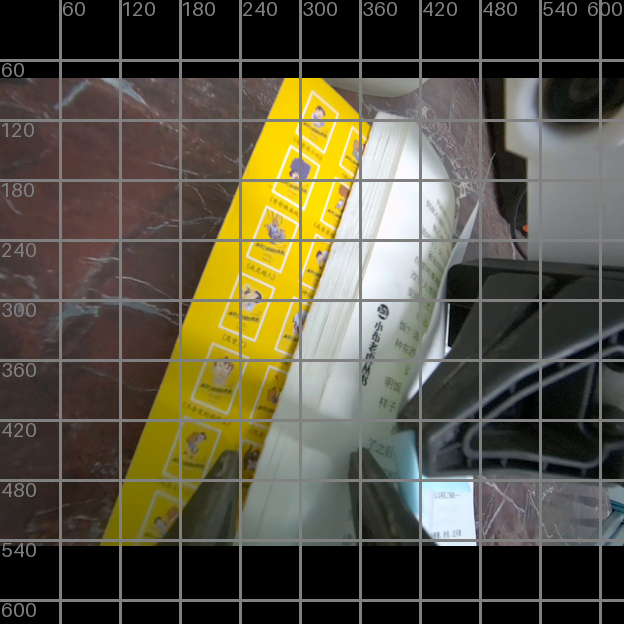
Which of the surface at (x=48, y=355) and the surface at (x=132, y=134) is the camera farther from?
Of the surface at (x=48, y=355) and the surface at (x=132, y=134), the more remote from the camera is the surface at (x=132, y=134).

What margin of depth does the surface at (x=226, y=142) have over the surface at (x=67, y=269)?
The front-to-back separation from the surface at (x=67, y=269) back to the surface at (x=226, y=142) is 5.3 cm.

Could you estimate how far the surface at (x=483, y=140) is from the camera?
The estimated depth of the surface at (x=483, y=140) from the camera is 42.3 cm.

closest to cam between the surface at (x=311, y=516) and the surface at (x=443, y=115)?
Comparing how far the surface at (x=311, y=516) and the surface at (x=443, y=115) are from the camera, the nearer is the surface at (x=311, y=516).

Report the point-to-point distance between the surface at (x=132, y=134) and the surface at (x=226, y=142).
A straight line from the surface at (x=132, y=134) to the surface at (x=226, y=142) would be 5.0 cm long.

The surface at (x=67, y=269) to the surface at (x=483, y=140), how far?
The surface at (x=67, y=269) and the surface at (x=483, y=140) are 53.7 cm apart.

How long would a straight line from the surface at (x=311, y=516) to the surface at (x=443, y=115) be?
Going straight from the surface at (x=311, y=516) to the surface at (x=443, y=115) covers 43.2 cm.

